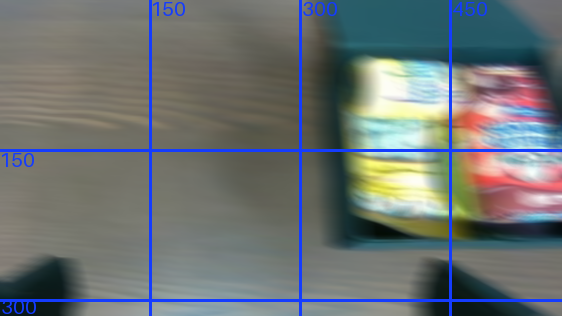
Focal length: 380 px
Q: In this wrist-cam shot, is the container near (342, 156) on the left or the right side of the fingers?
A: right
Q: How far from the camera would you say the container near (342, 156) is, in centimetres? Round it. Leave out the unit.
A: 36
